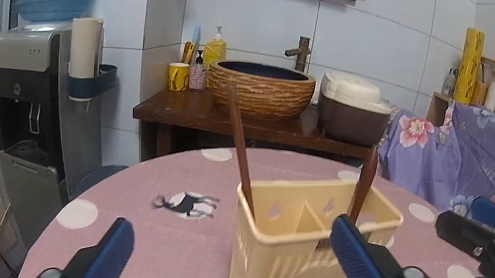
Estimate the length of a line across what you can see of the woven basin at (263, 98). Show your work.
Physical span: about 35.0 cm
Opposite edges: (207, 82), (310, 101)
Span in pixels = sqrt((310 - 207)^2 + (101 - 82)^2) = 105 px
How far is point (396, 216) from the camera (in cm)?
21.3
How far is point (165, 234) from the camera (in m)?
0.37
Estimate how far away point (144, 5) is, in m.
0.78
